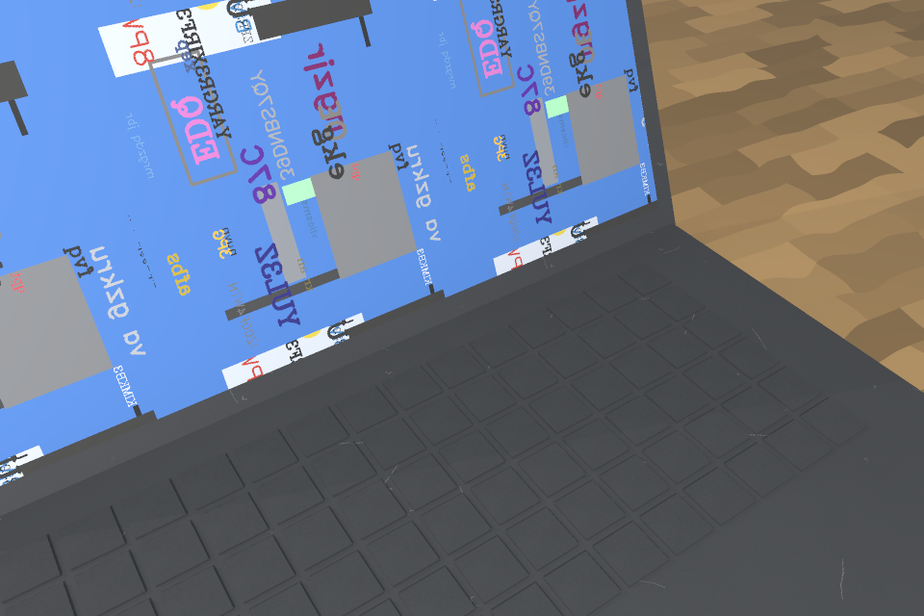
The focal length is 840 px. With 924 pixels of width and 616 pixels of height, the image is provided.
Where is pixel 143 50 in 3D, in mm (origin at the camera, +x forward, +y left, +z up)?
(257, 98, 79)

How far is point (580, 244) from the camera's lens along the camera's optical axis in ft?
1.176

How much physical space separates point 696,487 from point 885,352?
0.123m

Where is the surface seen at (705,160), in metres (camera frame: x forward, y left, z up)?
(0.449, -0.131, 0.079)

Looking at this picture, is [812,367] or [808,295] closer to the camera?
[812,367]

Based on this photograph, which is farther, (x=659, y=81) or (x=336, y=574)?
(x=659, y=81)

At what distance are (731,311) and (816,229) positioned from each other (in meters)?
0.097

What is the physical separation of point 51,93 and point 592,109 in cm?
20.4

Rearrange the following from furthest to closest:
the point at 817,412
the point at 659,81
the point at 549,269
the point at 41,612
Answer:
1. the point at 659,81
2. the point at 549,269
3. the point at 817,412
4. the point at 41,612

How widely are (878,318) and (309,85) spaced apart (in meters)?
0.250

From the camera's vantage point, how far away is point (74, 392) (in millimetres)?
265

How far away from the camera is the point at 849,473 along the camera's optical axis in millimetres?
276

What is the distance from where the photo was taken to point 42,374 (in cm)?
25.9

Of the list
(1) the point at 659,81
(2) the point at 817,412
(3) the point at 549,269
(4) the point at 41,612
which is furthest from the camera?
(1) the point at 659,81

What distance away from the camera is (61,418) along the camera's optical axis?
10.39 inches

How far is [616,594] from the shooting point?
0.790 ft

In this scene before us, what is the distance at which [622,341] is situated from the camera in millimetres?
321

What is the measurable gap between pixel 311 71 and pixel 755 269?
21.4cm

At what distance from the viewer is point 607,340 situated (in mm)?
322

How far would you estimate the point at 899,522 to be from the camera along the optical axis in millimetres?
261

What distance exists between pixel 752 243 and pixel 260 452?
24.6cm

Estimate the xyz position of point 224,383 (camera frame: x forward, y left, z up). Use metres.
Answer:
(0.289, 0.082, -0.026)
